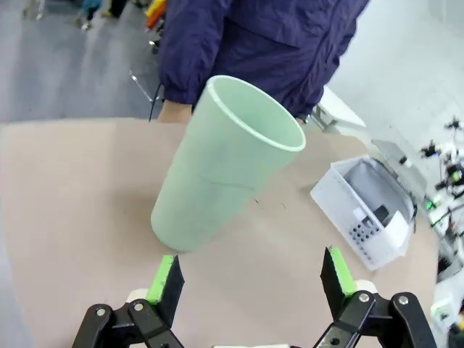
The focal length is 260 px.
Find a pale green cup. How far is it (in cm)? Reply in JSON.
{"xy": [242, 137], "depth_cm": 16.1}
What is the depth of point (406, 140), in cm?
271.4
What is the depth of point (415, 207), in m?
0.508
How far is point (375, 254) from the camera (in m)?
0.405
